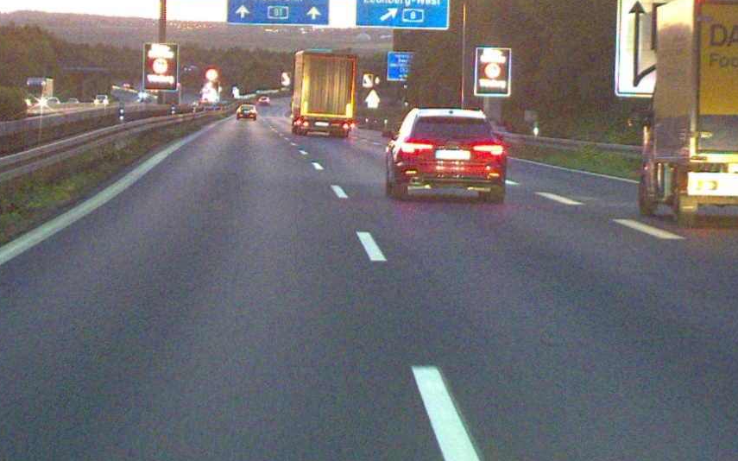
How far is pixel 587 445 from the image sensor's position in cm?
1368

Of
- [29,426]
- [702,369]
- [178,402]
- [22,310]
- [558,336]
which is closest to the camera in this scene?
[29,426]

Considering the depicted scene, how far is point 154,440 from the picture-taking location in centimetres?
1366

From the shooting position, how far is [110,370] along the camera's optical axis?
17274 millimetres

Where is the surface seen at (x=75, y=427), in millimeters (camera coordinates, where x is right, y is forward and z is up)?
(-1425, 14363, -952)

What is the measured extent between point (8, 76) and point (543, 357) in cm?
2532

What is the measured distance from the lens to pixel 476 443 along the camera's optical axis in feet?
45.3

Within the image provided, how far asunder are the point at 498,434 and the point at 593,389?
2.37m

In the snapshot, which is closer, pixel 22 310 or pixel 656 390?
pixel 656 390

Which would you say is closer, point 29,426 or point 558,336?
point 29,426

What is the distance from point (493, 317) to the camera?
2209 cm

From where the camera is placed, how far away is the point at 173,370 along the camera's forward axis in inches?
681

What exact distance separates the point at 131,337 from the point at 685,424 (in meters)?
5.83

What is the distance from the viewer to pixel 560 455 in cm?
1332

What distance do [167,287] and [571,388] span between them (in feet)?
28.9

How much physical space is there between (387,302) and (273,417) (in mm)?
8923

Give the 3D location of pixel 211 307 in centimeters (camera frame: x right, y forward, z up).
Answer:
(-121, 2262, -58)

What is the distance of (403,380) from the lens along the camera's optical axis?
1686cm

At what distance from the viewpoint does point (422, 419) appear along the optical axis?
14943 millimetres

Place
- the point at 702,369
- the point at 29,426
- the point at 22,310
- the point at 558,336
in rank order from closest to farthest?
1. the point at 29,426
2. the point at 702,369
3. the point at 558,336
4. the point at 22,310

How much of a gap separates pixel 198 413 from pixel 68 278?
1120 centimetres

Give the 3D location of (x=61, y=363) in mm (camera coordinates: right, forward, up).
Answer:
(-1846, 17783, -790)
